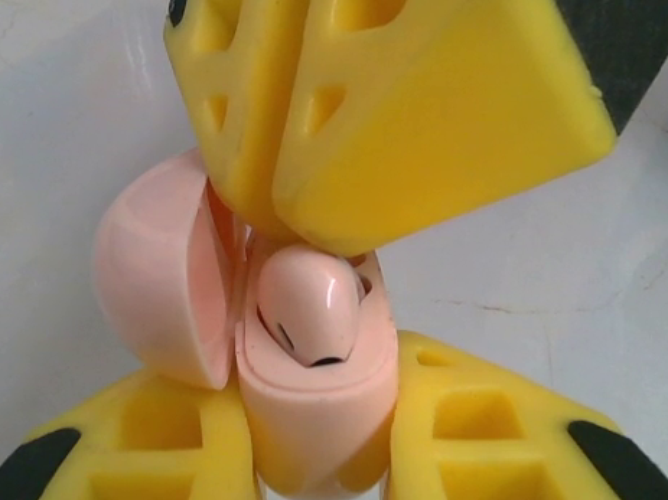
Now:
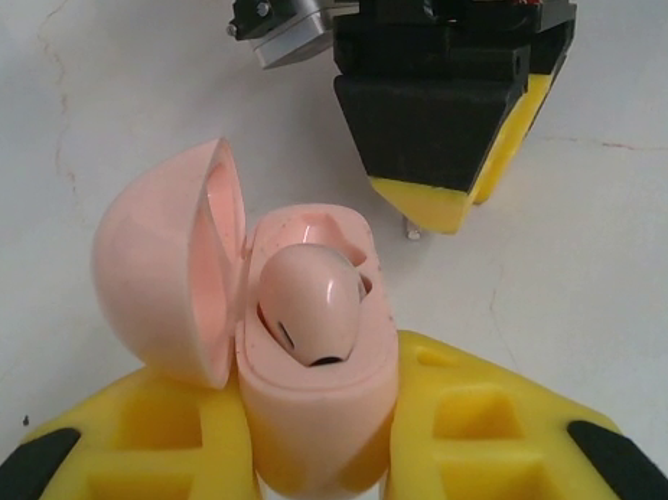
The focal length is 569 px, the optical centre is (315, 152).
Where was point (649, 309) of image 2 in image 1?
hidden
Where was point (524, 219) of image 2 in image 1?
hidden
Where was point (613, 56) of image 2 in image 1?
[491, 220]
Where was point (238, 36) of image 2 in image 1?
hidden
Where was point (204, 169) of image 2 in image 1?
moved
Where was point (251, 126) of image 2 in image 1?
hidden
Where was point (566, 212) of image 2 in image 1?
hidden
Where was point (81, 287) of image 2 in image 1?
out of view
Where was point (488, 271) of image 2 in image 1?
hidden
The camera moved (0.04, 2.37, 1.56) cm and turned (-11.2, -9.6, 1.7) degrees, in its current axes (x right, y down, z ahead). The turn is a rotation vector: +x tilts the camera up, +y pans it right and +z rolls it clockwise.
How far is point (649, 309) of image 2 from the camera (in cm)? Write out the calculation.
Match in image 1: hidden, so can't triangulate
Depth ~ 20.7 cm
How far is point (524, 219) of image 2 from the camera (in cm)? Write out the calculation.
Match in image 1: hidden, so can't triangulate
Depth ~ 23.8 cm
